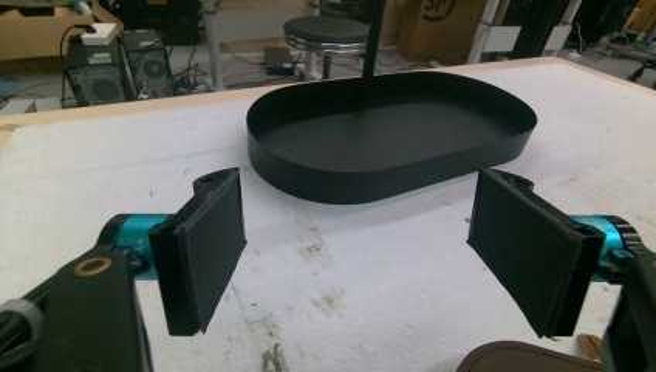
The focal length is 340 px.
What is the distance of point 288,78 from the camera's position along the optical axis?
6.907ft

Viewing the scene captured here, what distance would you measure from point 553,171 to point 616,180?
5.8 centimetres

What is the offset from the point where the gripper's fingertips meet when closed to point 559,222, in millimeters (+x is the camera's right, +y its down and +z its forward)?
(41, 0, -40)

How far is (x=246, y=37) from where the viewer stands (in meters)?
1.68

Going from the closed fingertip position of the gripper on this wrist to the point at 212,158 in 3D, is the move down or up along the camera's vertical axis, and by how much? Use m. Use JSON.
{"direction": "up", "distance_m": 0.031}

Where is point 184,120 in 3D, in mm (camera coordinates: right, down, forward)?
(-142, -65, 332)

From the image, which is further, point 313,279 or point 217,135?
point 217,135

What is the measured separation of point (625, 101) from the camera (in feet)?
1.57

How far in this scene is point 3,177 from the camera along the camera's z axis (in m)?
0.25

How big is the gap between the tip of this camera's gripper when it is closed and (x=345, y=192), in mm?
130

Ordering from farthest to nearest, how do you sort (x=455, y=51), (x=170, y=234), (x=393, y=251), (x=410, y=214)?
(x=455, y=51) > (x=410, y=214) > (x=393, y=251) > (x=170, y=234)

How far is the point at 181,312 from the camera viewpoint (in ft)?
0.24

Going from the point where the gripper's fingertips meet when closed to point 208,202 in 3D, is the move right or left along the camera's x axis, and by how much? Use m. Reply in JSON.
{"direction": "left", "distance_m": 0.039}

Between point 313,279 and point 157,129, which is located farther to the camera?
point 157,129

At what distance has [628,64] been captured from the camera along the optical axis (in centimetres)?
327.0

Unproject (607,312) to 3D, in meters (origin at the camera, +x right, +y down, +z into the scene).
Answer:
(0.163, 0.074, 0.195)

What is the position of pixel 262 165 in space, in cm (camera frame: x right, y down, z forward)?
(-5.1, -1.6, 26.0)

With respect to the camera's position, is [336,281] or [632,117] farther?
[632,117]

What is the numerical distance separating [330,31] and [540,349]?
1.10 m

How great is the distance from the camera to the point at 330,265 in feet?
0.68

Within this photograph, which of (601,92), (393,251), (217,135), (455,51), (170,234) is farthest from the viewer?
(455,51)

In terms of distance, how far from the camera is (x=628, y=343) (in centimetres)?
6.8

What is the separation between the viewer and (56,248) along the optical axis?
0.20 metres

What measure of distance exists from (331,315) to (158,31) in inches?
107.62

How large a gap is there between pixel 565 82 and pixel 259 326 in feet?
1.92

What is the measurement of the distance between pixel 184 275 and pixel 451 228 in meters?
0.20

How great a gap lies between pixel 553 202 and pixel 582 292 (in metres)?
0.24
